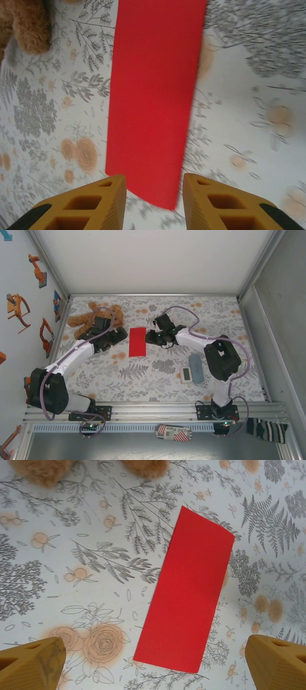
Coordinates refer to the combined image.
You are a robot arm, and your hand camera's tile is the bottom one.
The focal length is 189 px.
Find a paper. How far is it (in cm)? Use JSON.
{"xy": [188, 590], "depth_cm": 24.5}
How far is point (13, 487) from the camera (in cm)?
16.5
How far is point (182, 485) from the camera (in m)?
0.240
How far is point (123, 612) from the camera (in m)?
0.208
